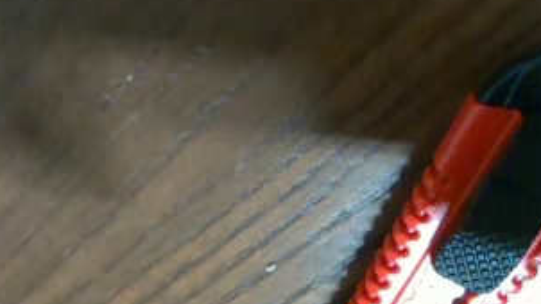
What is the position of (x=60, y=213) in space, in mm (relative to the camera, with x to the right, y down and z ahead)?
(-46, 14, 133)

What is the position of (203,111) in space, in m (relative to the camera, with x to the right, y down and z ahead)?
(-0.013, -0.008, 0.117)

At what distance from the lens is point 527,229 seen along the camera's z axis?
0.312 ft

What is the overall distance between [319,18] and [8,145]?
0.238ft

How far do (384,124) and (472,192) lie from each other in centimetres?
2.1

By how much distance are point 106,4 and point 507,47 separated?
2.93 inches

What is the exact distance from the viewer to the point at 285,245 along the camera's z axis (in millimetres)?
123

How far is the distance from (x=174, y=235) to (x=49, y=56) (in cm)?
4.4

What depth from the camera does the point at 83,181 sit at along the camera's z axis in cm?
12.8

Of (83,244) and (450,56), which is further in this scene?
(83,244)

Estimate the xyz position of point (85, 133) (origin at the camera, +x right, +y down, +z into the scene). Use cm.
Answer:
(-3.8, -0.4, 12.4)

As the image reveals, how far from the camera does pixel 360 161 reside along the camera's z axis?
11.3 centimetres

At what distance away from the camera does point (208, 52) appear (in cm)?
11.3

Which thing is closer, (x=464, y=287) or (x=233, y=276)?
(x=464, y=287)

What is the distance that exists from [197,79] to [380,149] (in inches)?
1.49

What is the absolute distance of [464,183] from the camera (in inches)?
3.95

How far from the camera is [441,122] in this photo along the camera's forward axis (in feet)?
0.35

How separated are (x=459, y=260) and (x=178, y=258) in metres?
0.06

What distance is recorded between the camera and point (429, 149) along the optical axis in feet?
0.36

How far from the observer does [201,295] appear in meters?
0.13

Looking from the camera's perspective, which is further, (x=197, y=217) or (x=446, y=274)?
(x=197, y=217)
